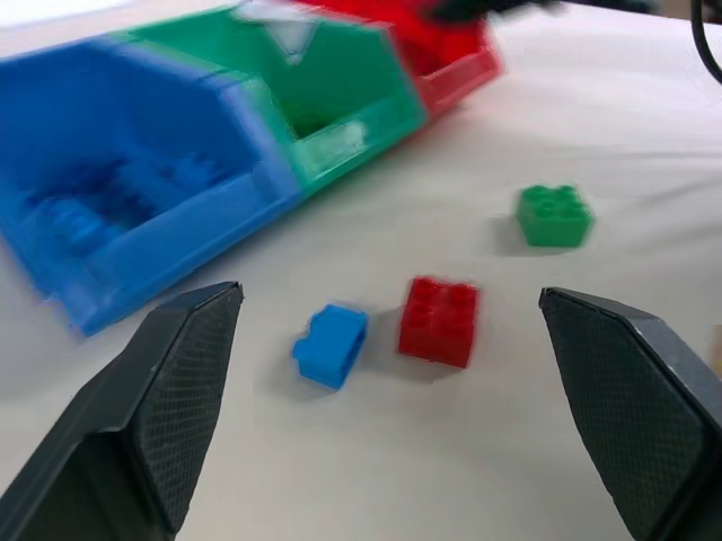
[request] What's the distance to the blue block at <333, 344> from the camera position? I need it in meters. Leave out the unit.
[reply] 0.186
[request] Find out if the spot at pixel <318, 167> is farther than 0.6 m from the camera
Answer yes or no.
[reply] No.
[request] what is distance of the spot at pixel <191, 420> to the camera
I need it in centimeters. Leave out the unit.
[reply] 7.2
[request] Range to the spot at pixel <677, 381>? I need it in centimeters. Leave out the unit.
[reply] 6.2
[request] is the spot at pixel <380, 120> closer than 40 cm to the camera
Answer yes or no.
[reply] Yes.
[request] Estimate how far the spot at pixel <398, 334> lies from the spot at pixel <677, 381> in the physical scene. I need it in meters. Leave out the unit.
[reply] 0.134
